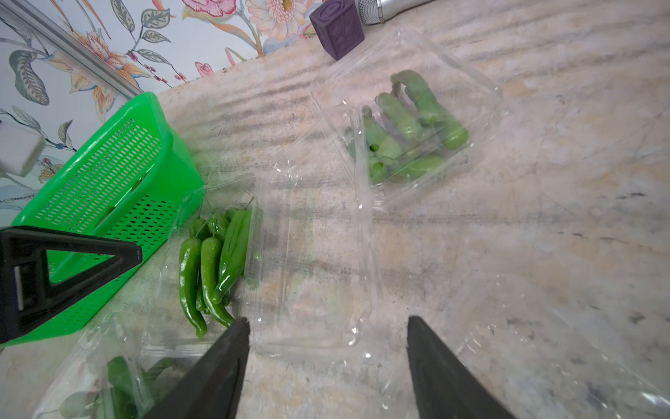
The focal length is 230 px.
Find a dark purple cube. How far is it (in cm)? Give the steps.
Position in the image: (336, 21)
Endpoints: (318, 36), (359, 18)
Apparent size = sqrt((359 - 318)^2 + (36 - 18)^2) = 45 px
True size: about 6.7 cm
Distance from the camera = focal length * true size / apparent size = 230 * 6.7 / 45 = 34.2 cm
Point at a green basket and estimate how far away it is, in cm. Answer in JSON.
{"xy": [117, 191], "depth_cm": 49.8}
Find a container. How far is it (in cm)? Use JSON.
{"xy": [431, 114], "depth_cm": 22.6}
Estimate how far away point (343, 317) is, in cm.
22.0
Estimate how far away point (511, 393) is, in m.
0.156
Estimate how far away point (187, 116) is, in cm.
53.9
